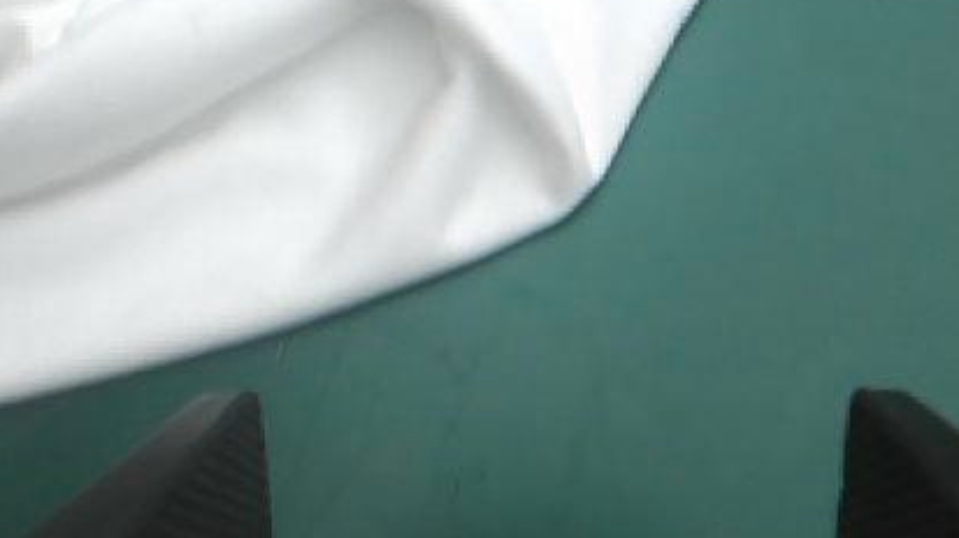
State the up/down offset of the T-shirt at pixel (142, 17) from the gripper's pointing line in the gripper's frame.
up: 0.014 meters
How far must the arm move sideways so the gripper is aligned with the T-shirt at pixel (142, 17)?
left: 0.090 meters
